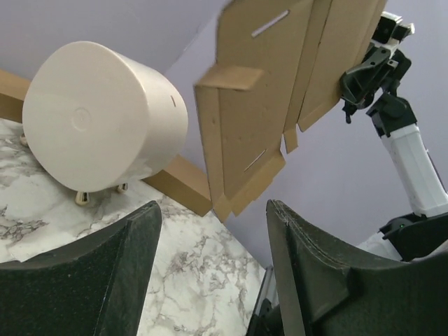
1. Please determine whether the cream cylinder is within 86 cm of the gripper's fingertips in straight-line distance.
Yes.
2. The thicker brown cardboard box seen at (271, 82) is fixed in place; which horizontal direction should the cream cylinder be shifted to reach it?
Right.
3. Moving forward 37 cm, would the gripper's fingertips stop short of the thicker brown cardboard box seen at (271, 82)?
No.
